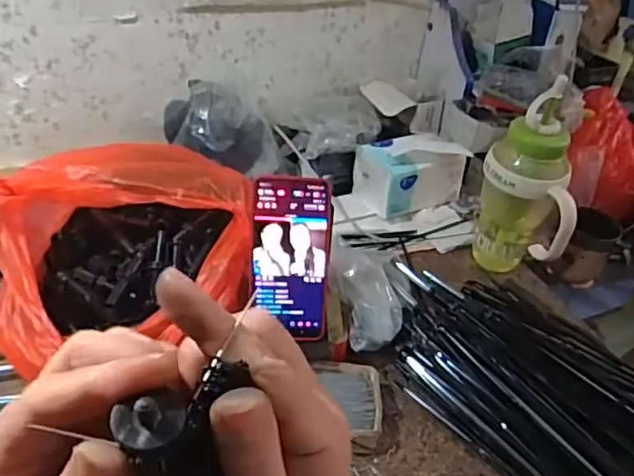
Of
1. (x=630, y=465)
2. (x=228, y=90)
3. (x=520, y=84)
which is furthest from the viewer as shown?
(x=520, y=84)

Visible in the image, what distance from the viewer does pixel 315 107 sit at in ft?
3.170

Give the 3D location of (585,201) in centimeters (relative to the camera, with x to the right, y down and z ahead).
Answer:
(44.1, -5.9, 91.3)

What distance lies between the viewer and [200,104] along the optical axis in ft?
2.622

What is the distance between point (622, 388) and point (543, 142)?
303 millimetres

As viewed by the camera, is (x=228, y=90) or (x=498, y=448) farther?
(x=228, y=90)

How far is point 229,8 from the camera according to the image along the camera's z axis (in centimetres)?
81.8

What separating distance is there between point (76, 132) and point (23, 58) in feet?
0.378

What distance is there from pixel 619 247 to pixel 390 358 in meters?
0.433

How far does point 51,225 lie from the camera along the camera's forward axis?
65.1cm

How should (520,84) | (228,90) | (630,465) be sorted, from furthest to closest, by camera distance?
(520,84) > (228,90) > (630,465)

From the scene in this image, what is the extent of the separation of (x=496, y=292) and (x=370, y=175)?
0.870ft

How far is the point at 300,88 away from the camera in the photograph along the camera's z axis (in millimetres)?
941

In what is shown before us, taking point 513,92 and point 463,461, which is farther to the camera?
point 513,92

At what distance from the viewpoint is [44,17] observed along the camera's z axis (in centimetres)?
74.1

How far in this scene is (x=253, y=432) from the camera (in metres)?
0.171

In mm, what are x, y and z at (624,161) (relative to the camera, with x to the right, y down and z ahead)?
(502, -124, 907)

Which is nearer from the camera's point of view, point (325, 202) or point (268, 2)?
point (325, 202)

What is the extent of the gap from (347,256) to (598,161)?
50.3 cm

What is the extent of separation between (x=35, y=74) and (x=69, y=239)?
249 mm

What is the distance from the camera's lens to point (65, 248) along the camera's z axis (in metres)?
0.660

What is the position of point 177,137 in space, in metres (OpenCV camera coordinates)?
(-0.187, -0.135, 0.811)

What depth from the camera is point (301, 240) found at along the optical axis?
0.580 m
